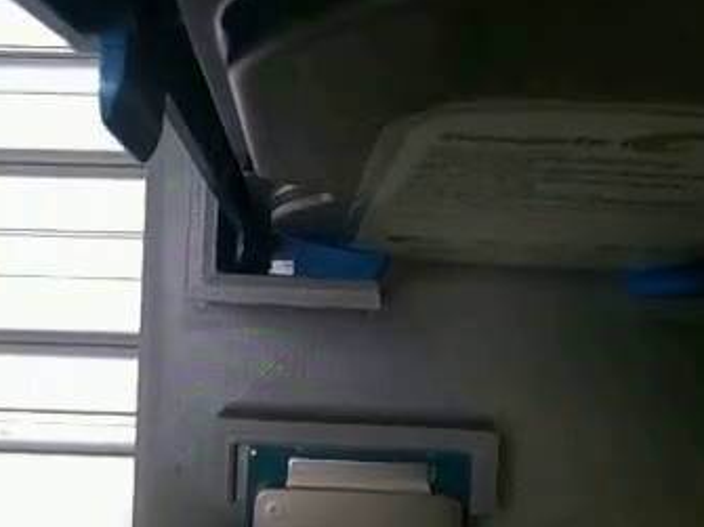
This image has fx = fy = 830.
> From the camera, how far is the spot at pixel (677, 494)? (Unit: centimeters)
~17.8 cm
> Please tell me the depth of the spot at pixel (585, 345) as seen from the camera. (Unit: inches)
~7.0 in
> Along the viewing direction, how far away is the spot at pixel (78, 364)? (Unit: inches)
~7.1 in
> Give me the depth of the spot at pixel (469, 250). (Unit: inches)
~5.9 in
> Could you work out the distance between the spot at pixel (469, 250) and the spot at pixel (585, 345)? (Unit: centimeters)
~4.4 cm
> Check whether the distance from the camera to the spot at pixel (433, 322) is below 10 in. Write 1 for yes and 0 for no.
1
